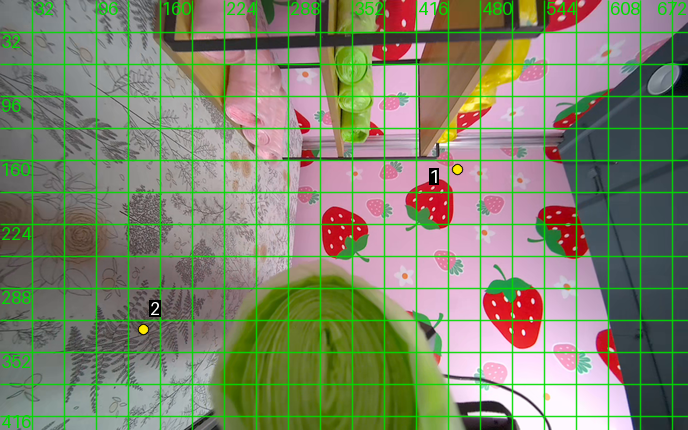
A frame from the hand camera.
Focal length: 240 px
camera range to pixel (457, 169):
85.0 centimetres.
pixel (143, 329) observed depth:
22.8 centimetres.
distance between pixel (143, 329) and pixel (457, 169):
91.5 centimetres.
